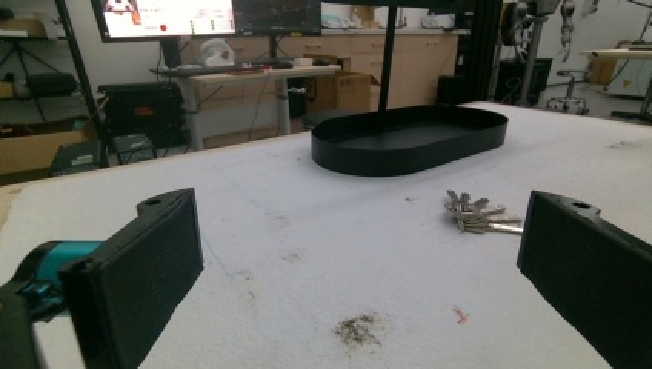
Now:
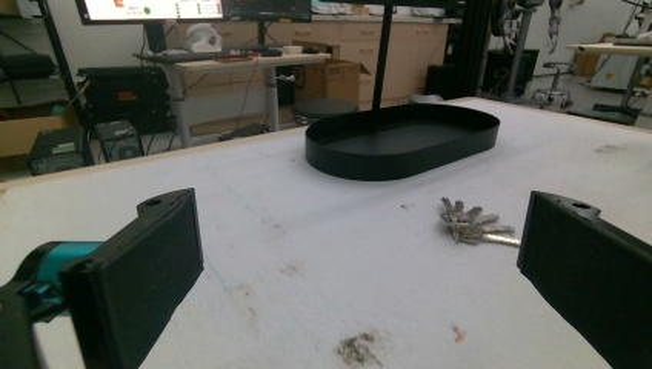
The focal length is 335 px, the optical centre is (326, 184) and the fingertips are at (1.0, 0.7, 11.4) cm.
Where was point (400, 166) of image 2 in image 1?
[406, 162]
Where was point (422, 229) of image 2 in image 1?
[426, 220]
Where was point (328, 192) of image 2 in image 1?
[333, 187]
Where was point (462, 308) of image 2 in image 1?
[466, 292]
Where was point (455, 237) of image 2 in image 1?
[460, 227]
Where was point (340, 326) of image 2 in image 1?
[340, 308]
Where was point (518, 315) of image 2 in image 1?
[525, 299]
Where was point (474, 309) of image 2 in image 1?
[478, 293]
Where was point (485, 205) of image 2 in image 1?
[491, 197]
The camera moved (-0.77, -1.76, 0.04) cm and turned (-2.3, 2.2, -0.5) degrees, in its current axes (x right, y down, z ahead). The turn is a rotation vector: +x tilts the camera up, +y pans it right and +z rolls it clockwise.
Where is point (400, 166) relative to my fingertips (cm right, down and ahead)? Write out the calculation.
Match in image 1: (406, 162)
Lens distortion: small
With the camera's turn undone = (406, 162) rotated by (2.3, -2.2, 0.5) degrees = (393, 149)
Shift in y = 149 − 166 = -17 px
Pixels from centre = 149 − 184 = -35 px
Depth = (focal length × move down − pixels from centre × move ahead) / shift = (335 × (-1.76) − (-35) × 0.04) / (-17) = (-589.6 − (-1.4)) / (-17) = -588.2 / (-17) = 34.6 cm
Right of the camera = (x − centre x) × depth / focal length = (400 − 326) × 34.6 / 335 = 7.6 cm
Down from the camera = (y − centre y) × depth / focal length = (166 − 184) × 34.6 / 335 = -1.9 cm
Offset = (right, down, depth) − fingertips = (7.6, -1.9, 34.6) − (1.0, 0.7, 11.4) = (6.6, -2.6, 23.2) cm
Between the fingers? no
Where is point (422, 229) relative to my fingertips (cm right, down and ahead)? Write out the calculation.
Match in image 1: (426, 220)
Lens distortion: small
With the camera's turn undone = (426, 220) rotated by (2.3, -2.2, 0.5) degrees = (412, 207)
Shift in y = 207 − 229 = -22 px
Pixels from centre = 207 − 184 = 23 px
Depth = (focal length × move down − pixels from centre × move ahead) / shift = (335 × (-1.76) − 23 × 0.04) / (-22) = (-589.6 − 0.92) / (-22) = -590.52 / (-22) = 26.8 cm
Right of the camera = (x − centre x) × depth / focal length = (422 − 326) × 26.8 / 335 = 7.7 cm
Down from the camera = (y − centre y) × depth / focal length = (229 − 184) × 26.8 / 335 = 3.6 cm
Offset = (right, down, depth) − fingertips = (7.7, 3.6, 26.8) − (1.0, 0.7, 11.4) = (6.7, 2.9, 15.4) cm
Between the fingers? no
